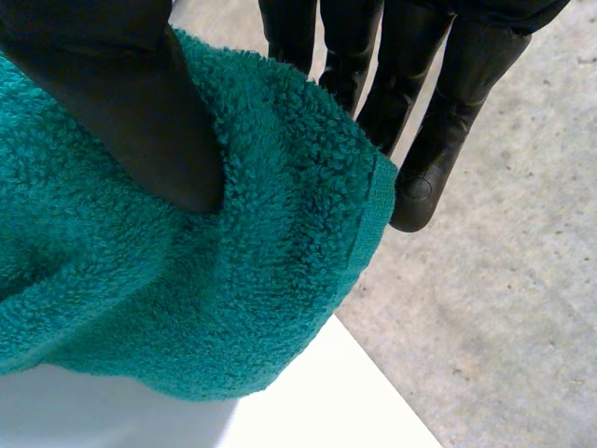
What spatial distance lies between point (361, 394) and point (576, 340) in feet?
1.073

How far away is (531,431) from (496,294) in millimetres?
213

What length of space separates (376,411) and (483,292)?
0.253 m

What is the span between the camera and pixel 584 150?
53.5 cm

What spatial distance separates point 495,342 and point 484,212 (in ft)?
0.684

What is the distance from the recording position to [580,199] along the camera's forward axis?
0.537 m

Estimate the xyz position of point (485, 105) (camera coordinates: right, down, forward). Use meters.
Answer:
(0.309, -0.188, 0.592)

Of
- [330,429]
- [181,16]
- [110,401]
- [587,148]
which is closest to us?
[110,401]

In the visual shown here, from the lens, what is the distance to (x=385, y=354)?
2.162 feet

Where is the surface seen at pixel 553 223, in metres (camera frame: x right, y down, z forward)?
(0.391, 0.004, 0.551)

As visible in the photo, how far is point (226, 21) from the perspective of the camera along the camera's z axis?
814 millimetres

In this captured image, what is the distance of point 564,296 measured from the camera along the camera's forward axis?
1.786 ft

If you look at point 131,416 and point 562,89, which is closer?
point 131,416

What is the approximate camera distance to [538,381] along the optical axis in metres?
0.558

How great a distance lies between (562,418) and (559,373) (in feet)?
0.216

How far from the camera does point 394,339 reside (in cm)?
65.2

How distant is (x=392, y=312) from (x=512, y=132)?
0.356 metres

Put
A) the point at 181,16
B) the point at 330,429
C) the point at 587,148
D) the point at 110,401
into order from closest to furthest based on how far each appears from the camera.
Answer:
the point at 110,401
the point at 330,429
the point at 587,148
the point at 181,16

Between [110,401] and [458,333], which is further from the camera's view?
[458,333]

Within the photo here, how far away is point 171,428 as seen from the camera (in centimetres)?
30.4

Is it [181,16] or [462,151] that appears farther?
[181,16]

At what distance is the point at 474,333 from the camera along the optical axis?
59.7 cm

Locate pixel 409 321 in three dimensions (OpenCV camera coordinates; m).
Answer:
(0.201, 0.176, 0.641)
